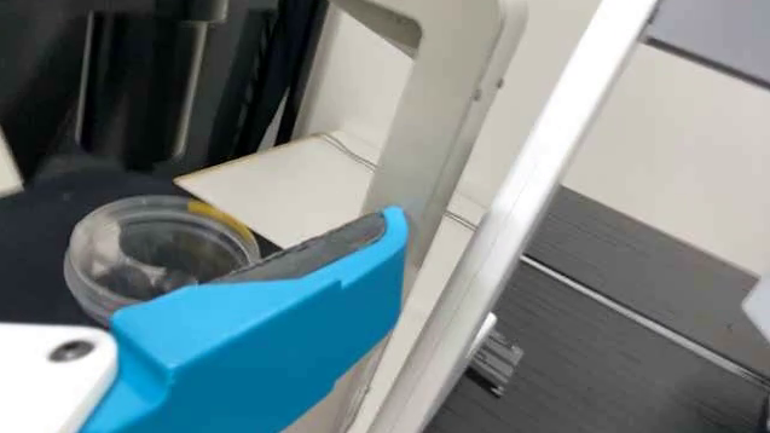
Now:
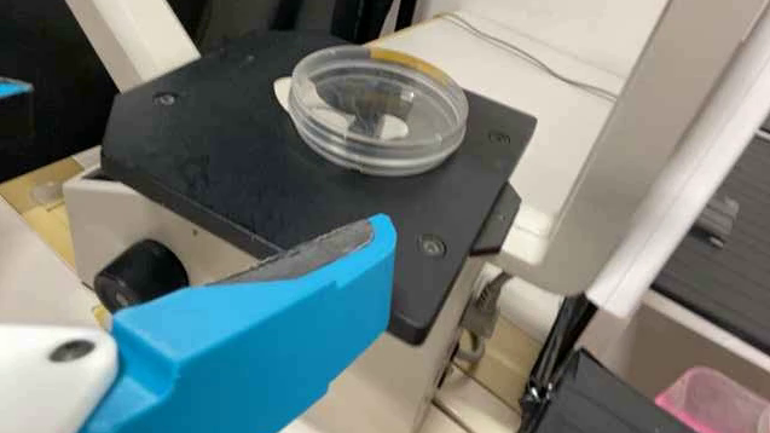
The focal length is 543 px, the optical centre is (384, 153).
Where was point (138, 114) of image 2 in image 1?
out of view
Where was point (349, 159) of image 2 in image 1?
hidden
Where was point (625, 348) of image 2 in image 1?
out of view
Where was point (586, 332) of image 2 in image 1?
out of view
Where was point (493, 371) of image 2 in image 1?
out of view
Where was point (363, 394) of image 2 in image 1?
out of view
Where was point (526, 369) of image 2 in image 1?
out of view
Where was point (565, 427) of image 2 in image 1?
out of view
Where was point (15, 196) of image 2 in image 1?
out of view
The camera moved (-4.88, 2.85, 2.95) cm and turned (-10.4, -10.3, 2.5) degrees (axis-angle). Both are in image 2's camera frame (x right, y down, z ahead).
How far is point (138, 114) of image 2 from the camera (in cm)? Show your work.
Same point in image 1: out of view, so can't triangulate
Depth ≈ 27.1 cm
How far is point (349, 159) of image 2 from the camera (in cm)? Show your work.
Same point in image 1: hidden, so can't triangulate
Depth ≈ 25.8 cm
